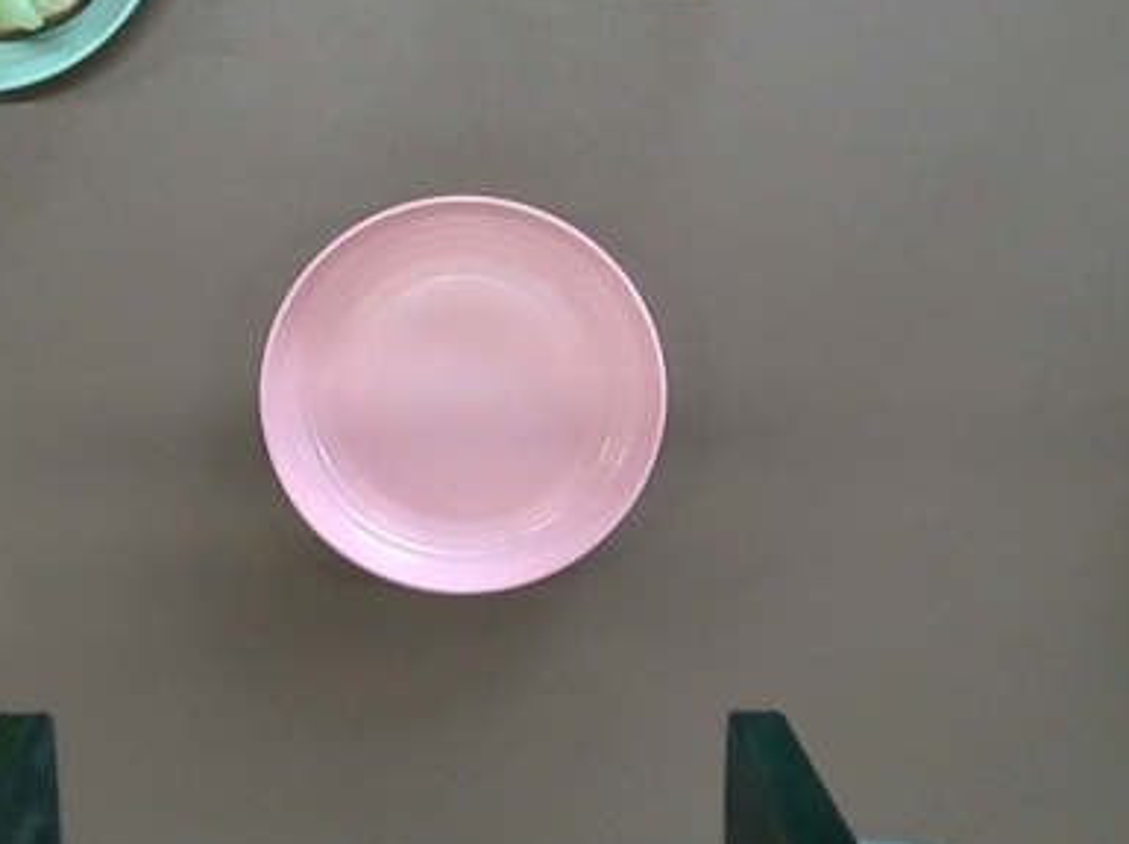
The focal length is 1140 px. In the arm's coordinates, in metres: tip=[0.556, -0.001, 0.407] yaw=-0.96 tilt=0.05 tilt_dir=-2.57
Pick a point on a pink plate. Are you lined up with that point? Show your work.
Pink plate: at (461, 361)
Spot straight below the gripper: (448, 316)
Gap right in the image ≈ 0.006 m
Gap up in the image ≈ -0.023 m
Image right, in the arm's axes = (cos(yaw), sin(yaw)) = (cos(-0.96), sin(-0.96)) = (0.574, -0.819)
Image up, in the arm's axes = (-sin(yaw), cos(yaw)) = (0.819, 0.574)
Move = gap right × image right + gap up × image up = 0.006 × (0.574, -0.819) + (-0.023) × (0.819, 0.574) = (-0.015, -0.018) m
New position = tip + move = (0.556, -0.001) + (-0.015, -0.018) = (0.541, -0.019) m
Length of the move = √((-0.015)² + (-0.018)²) = 0.023 m
Lined up (within 0.02 m)? 0.023 ≥ 0.02, so no
